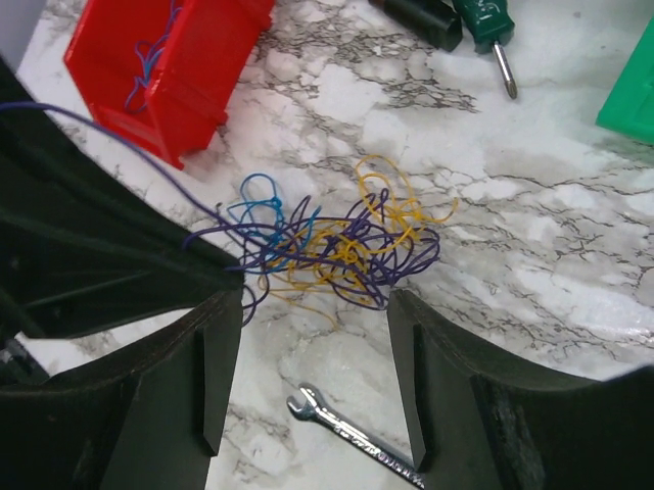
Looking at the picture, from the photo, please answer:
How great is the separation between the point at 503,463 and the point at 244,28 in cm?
35.6

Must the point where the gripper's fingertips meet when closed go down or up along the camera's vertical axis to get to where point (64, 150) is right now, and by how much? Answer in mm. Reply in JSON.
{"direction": "up", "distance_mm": 55}

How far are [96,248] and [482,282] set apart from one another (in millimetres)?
210

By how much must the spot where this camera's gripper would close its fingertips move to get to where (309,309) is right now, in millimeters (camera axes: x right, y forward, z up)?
(-9, 146, -26)

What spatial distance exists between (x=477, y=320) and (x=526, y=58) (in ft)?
0.562

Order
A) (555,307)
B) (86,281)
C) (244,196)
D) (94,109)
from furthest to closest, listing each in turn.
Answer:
(94,109) > (244,196) > (555,307) > (86,281)

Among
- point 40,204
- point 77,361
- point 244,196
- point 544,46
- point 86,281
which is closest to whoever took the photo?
point 40,204

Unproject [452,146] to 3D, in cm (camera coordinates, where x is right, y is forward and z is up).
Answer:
(8.2, 26.9, 6.8)

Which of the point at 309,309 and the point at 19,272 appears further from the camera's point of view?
the point at 309,309

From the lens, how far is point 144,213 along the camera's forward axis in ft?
0.517

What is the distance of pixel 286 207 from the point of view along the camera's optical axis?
315mm

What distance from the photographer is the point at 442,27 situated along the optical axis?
0.256 m

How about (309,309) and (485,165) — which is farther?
(309,309)

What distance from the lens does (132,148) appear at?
1.291 ft

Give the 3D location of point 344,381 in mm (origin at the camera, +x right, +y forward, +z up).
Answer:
(11, 277, -93)

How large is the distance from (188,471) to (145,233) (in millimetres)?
94

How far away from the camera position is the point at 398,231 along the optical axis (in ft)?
0.901

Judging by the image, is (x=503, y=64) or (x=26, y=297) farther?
(x=503, y=64)

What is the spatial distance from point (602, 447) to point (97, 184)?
0.165 meters

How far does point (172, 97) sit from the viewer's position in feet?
0.965

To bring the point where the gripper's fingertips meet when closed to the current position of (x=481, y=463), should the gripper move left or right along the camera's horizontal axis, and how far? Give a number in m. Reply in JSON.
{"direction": "right", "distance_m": 0.031}

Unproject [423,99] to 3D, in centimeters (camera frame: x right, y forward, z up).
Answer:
(6.6, 28.1, 10.4)

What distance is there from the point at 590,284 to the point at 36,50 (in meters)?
0.633

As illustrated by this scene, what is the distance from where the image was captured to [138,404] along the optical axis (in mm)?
69

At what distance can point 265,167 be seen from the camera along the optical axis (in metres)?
0.328

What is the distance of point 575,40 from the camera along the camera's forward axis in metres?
0.246

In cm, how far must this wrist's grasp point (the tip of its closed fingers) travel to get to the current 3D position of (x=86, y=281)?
9.0
